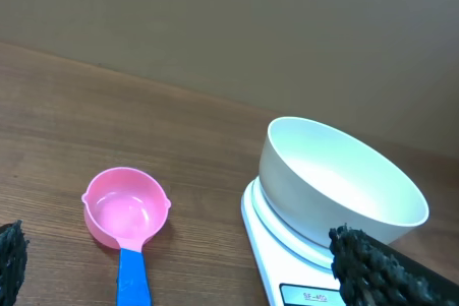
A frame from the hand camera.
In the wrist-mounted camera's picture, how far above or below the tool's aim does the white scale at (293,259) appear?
The white scale at (293,259) is 17.5cm down.
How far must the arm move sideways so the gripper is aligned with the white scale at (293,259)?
10.0cm to the right or so.
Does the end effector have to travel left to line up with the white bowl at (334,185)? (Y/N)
N.
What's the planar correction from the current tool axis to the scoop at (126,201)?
You'd move 5.9cm to the left and 13.6cm down.
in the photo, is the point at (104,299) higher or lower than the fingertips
In the photo, the point at (104,299) appears lower than the fingertips.
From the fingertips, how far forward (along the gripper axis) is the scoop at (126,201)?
Looks like 18.8cm.
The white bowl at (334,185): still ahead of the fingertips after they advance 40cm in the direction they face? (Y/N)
N.
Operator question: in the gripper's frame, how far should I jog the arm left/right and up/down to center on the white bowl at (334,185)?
Shift 18.0cm to the right and 17.0cm down.
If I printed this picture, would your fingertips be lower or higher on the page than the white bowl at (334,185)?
In the picture, the fingertips appear lower than the white bowl at (334,185).
